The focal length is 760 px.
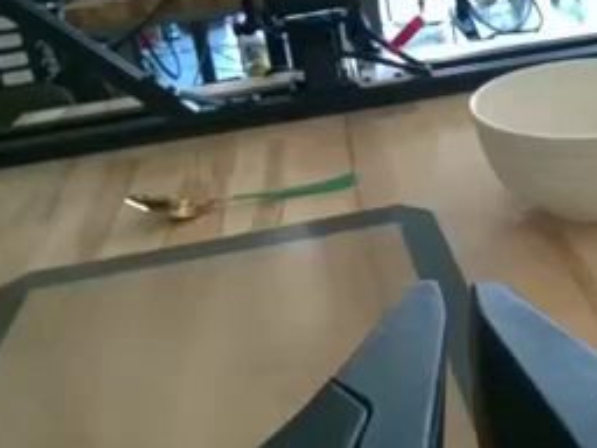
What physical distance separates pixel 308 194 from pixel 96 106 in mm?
355

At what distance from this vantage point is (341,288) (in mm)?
447

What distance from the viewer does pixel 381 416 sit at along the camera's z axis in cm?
6.7

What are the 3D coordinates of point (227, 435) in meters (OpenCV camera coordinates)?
(-0.030, 0.095, 0.352)

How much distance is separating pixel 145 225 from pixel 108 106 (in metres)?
0.29

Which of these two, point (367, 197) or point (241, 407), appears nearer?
point (241, 407)

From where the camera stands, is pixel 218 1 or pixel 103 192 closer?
pixel 103 192

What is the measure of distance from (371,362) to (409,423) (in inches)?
0.50

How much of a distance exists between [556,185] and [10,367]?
0.33 meters

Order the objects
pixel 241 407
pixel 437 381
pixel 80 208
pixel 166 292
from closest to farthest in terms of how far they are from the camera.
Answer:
pixel 437 381 → pixel 241 407 → pixel 166 292 → pixel 80 208

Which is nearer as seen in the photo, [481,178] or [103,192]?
[481,178]

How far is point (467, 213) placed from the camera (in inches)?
19.76

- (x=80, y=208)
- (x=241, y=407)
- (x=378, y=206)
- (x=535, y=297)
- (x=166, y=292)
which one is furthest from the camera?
(x=80, y=208)

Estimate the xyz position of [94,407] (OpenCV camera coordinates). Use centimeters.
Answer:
(-9.8, 9.0, 39.3)

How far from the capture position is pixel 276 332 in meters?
0.42

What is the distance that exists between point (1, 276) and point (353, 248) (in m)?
0.24

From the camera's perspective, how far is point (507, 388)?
0.270ft

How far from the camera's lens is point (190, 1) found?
5.737 feet

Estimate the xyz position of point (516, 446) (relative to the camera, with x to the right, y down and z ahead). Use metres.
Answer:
(0.023, 0.024, 0.080)

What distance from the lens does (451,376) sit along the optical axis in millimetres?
354

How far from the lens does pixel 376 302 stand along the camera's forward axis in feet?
1.40

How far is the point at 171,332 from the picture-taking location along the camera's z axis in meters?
0.44
